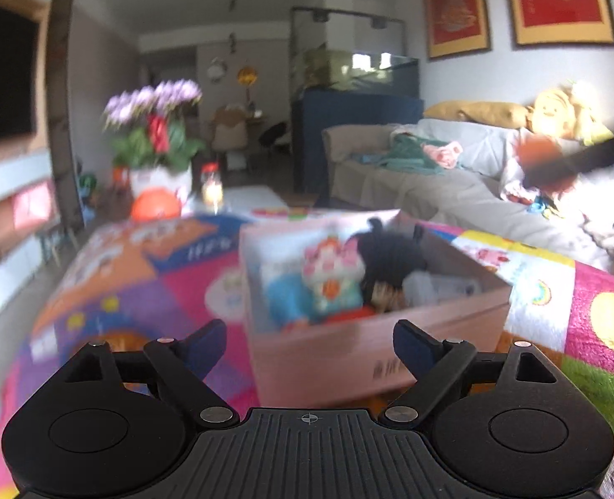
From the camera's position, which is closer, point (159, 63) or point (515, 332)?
point (515, 332)

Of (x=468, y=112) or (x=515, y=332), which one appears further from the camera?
(x=468, y=112)

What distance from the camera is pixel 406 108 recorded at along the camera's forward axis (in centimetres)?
211.8

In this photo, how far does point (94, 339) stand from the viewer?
0.236 metres

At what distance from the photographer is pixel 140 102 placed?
913 millimetres

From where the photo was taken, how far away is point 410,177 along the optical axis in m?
1.303

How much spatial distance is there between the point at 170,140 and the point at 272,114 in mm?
3721

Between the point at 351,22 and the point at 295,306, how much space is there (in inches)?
106.95

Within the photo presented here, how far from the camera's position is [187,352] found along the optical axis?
10.5cm

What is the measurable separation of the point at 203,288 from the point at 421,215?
96.3cm

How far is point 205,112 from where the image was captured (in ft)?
15.998

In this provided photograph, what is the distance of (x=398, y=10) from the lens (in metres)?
2.174

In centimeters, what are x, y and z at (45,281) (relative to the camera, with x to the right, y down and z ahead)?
(-155.3, 19.2, 137.0)

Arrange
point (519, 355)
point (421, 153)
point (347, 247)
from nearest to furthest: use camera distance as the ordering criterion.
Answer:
point (519, 355) < point (347, 247) < point (421, 153)

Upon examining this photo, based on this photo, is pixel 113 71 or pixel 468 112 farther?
pixel 113 71

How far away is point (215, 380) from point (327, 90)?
7.262 feet

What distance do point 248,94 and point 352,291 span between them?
17.833 ft

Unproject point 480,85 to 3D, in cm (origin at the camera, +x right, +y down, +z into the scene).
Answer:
(110.7, -104.2, 157.3)

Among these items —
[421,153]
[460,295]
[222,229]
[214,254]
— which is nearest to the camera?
[460,295]

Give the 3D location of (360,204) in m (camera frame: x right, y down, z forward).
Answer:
(0.281, -0.239, 1.636)

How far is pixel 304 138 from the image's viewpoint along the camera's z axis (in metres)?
2.089

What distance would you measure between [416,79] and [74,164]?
300.7cm

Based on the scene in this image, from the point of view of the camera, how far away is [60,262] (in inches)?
63.12
